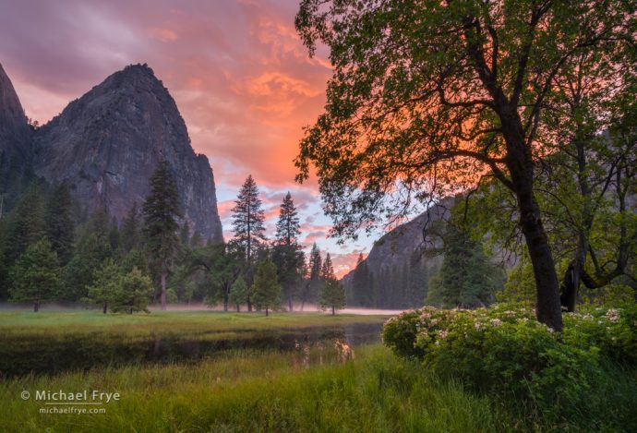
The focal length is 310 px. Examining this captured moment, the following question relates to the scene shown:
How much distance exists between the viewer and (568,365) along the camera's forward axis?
4.66m

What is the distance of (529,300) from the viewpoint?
1310 cm

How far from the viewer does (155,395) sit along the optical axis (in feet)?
20.2

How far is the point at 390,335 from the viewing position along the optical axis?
418 inches

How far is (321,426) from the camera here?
5.03 metres

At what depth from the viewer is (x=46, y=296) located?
124 ft

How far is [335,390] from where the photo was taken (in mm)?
6430

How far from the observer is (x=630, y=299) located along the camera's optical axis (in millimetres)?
10766

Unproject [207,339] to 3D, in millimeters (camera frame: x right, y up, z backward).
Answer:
(-7804, -8613, -22078)

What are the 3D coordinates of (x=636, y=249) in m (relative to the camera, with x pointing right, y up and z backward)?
(10.44, -1.09, -10.34)

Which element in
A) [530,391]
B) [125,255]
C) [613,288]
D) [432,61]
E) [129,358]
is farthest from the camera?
[125,255]

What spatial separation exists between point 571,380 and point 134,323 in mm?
29400

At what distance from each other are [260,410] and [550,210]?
1026 cm

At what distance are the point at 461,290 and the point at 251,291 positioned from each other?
99.7 feet

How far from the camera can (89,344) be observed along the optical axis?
17.5 meters

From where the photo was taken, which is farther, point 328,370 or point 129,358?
point 129,358

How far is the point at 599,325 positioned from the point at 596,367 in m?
3.00

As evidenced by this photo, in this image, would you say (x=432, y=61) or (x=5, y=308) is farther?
(x=5, y=308)

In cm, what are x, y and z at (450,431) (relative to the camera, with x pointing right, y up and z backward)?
(185, -303, -443)

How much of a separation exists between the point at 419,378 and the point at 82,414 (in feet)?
20.9

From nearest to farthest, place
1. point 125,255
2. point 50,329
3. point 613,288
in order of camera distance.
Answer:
point 613,288
point 50,329
point 125,255

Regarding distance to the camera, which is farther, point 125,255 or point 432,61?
point 125,255

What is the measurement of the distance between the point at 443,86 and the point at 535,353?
643cm
